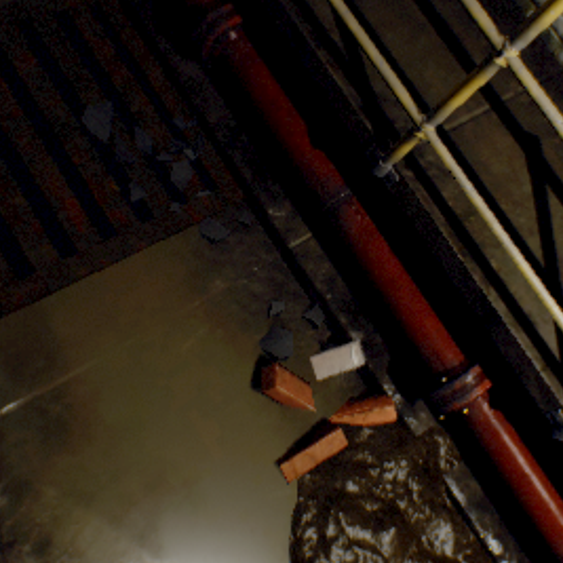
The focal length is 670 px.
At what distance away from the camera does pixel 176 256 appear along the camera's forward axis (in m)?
3.24

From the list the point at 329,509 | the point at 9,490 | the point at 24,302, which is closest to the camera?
the point at 9,490

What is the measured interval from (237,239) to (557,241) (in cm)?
152

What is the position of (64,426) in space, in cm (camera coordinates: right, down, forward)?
(-85, 55, 282)

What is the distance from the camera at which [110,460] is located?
285cm

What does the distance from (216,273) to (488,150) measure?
1.40 meters

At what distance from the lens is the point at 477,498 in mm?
3301

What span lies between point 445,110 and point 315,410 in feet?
5.22

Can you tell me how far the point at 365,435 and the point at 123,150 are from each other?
1778 mm

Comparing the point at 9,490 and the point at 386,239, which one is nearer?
the point at 9,490

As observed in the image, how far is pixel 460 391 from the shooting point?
9.61 feet

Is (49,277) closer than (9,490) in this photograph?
No

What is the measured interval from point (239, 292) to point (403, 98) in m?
1.32

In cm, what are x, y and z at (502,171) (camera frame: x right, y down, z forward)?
(98, -50, 289)

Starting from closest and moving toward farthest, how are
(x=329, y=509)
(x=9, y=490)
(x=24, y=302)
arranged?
(x=9, y=490), (x=24, y=302), (x=329, y=509)

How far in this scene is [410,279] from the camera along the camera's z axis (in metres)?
3.05

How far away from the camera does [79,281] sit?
3.03 m

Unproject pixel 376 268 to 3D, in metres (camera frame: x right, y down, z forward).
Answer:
(0.44, -0.08, 3.07)

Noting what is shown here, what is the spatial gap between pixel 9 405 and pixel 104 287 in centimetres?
60

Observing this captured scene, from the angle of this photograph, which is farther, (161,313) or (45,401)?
(161,313)

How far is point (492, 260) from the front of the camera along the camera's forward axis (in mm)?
2680

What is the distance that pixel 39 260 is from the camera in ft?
9.70

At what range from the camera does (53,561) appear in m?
2.67
